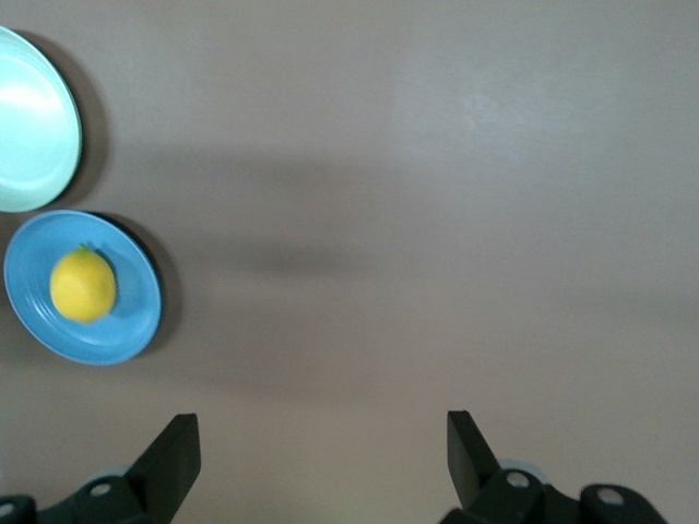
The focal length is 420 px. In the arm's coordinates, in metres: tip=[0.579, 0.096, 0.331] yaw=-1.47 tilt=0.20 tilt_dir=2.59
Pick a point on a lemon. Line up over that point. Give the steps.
Lemon: pixel (83, 284)
Where the gripper would land: (374, 238)
Offset right in the picture ≈ -0.325 m
Offset up in the picture ≈ -0.046 m
Picture right, in the arm's axes = (cos(yaw), sin(yaw)) = (cos(-1.47), sin(-1.47)) = (0.101, -0.995)
Picture up, in the arm's axes = (-sin(yaw), cos(yaw)) = (0.995, 0.101)
Move = offset right × picture right + offset up × picture up = -0.325 × (0.101, -0.995) + (-0.046) × (0.995, 0.101) = (-0.079, 0.319) m
Target = tip + move = (0.579, 0.096) + (-0.079, 0.319) = (0.500, 0.415) m
Length of the move = √((-0.079)² + 0.319²) = 0.329 m
Already lined up (within 0.02 m)? 0.329 ≥ 0.02, so no
